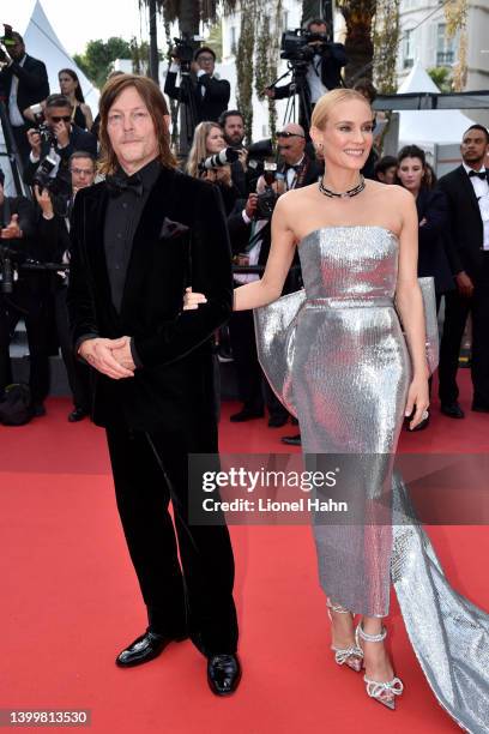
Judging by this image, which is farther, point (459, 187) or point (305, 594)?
point (459, 187)

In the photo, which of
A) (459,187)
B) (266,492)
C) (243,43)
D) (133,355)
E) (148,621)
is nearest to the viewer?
(133,355)

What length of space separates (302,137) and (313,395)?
333 cm

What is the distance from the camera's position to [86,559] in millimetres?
3578

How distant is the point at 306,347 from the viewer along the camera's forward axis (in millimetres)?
2580

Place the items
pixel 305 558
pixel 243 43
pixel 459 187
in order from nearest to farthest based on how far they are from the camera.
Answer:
pixel 305 558, pixel 459 187, pixel 243 43

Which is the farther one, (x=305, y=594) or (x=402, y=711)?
(x=305, y=594)

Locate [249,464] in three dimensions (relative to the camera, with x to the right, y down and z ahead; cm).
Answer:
(3, 62, 500)

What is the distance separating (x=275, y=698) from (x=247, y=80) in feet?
60.3

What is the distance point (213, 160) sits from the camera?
5500 millimetres

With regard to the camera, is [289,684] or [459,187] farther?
[459,187]

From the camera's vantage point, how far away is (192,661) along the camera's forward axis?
2.79 meters

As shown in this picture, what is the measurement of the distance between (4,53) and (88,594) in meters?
6.86

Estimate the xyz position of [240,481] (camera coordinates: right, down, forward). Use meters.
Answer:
(-0.03, 0.71, 4.92)

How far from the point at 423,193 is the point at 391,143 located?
6.15m

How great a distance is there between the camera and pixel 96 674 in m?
2.69

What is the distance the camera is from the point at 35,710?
2488mm

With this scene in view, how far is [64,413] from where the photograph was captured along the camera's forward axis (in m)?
6.18

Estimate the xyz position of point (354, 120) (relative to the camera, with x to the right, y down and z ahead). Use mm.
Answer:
(336, -756, 2424)

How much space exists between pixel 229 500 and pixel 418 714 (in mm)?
2092

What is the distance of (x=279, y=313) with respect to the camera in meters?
2.77

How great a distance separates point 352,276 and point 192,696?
145cm

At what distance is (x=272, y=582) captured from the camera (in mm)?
3344
